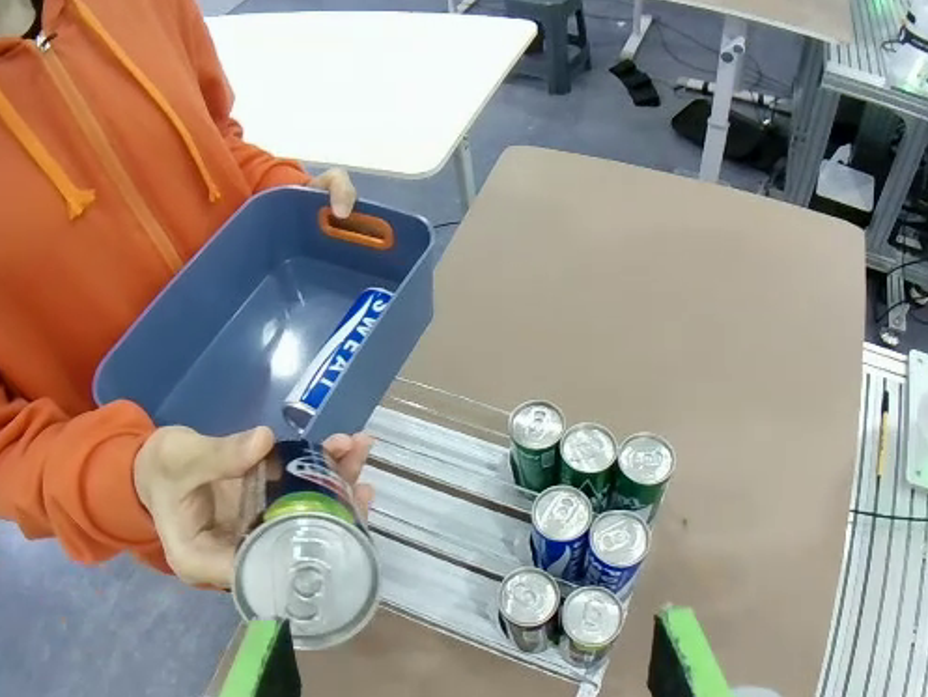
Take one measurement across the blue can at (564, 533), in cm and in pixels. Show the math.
Physical size ≈ 4.6 cm
Endpoints: (533, 532), (587, 535)
Size in the image = √((587 − 533)² + (535 − 532)²) = 54 px
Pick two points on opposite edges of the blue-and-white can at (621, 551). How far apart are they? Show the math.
Physical size ≈ 4.9 cm
Endpoints: (588, 541), (643, 558)
Size in the image = √((643 − 588)² + (558 − 541)²) = 58 px
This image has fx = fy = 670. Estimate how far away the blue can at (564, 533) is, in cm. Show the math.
Distance from the camera = focal length × physical size ÷ size in the image = 670 × 4.6 ÷ 54 = 57.1 cm
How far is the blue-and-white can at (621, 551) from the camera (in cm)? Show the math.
Distance from the camera = focal length × physical size ÷ size in the image = 670 × 4.9 ÷ 58 = 56.6 cm
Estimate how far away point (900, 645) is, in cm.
70.8
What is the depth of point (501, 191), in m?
1.000
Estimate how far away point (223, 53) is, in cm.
139.5
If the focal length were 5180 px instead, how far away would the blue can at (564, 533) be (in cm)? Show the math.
Distance from the camera = focal length × physical size ÷ size in the image = 5180 × 4.6 ÷ 54 = 441.3 cm
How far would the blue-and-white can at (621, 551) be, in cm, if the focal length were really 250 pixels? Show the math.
Distance from the camera = focal length × physical size ÷ size in the image = 250 × 4.9 ÷ 58 = 21.1 cm
